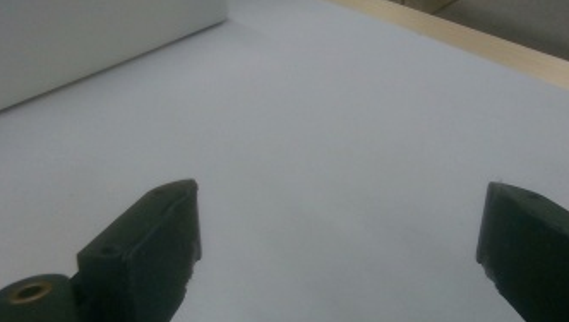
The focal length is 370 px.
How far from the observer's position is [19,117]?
12.61 inches

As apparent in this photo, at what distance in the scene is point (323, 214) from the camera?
0.234m

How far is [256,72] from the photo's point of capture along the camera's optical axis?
351 mm

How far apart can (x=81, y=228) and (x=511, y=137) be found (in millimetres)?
305

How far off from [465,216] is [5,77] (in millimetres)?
359

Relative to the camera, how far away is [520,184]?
9.41 inches

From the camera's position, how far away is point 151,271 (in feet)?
0.238

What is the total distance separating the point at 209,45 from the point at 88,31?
109 mm

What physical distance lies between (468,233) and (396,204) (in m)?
0.046

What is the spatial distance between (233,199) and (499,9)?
227.2 centimetres

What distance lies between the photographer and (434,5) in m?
2.010

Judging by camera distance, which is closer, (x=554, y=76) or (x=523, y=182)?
(x=523, y=182)

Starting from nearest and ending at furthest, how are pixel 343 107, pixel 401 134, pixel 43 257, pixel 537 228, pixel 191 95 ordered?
1. pixel 537 228
2. pixel 43 257
3. pixel 401 134
4. pixel 343 107
5. pixel 191 95

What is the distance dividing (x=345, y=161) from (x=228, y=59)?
17.5 centimetres

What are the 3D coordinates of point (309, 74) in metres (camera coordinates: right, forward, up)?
(0.023, 0.344, 0.079)

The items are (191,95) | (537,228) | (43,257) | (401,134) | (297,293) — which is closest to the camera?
(537,228)

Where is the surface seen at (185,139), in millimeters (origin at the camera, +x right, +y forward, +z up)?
(-75, 292, 16)

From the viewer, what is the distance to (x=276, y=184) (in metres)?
0.255

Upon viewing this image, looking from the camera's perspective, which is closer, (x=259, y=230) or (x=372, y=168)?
(x=259, y=230)

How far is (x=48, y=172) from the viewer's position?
275 millimetres

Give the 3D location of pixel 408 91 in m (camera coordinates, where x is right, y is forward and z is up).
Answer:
(0.108, 0.319, 0.060)

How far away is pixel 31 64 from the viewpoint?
31.5 centimetres

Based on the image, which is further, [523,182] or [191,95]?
[191,95]
